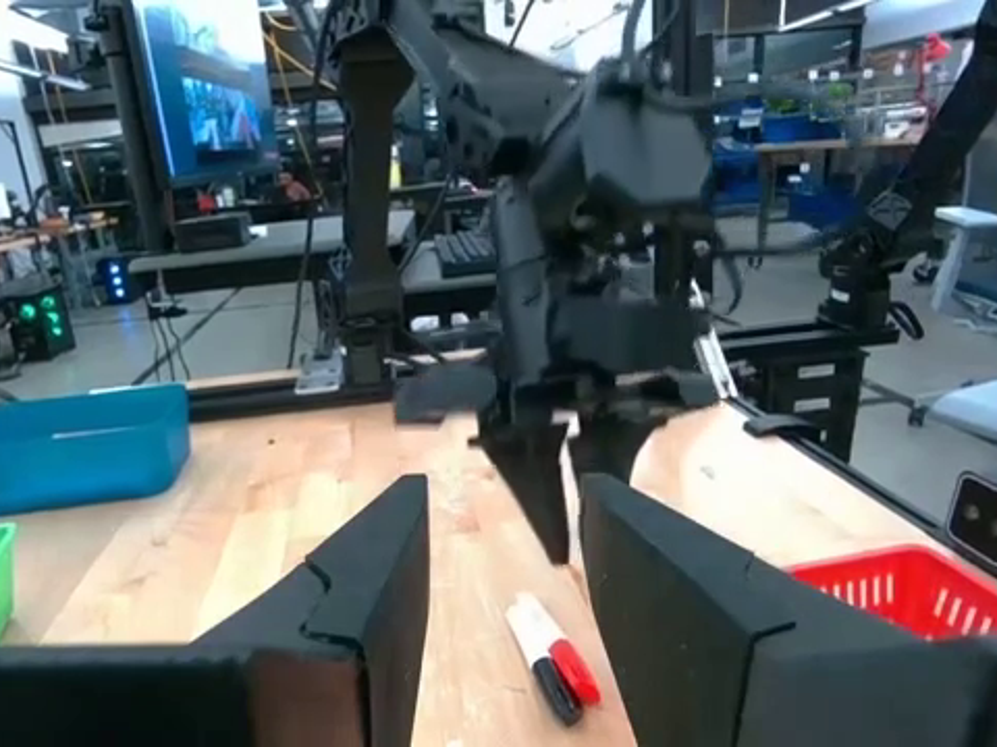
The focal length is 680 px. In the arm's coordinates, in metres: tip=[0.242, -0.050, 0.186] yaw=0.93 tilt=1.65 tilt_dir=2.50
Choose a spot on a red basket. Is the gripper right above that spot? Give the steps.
Red basket: pixel (898, 582)
Going straight down, the gripper lands: below the image
Offset right in the image: about 0.199 m
Offset up in the image: about 0.182 m
Image right, in the arm's axes = (cos(yaw), sin(yaw)) = (cos(0.93), sin(0.93)) = (0.598, 0.802)
Image up, in the arm's axes = (-sin(yaw), cos(yaw)) = (-0.802, 0.598)
Move = offset right * image right + offset up * image up = 0.199 * (0.598, 0.802) + 0.182 * (-0.802, 0.598) = (-0.027, 0.268) m
New position = tip + move = (0.242, -0.050) + (-0.027, 0.268) = (0.215, 0.218) m
Length of the move = sqrt((-0.027)^2 + 0.268^2) = 0.269 m
Lined up (within 0.02 m)? 0.269 >= 0.02, so no
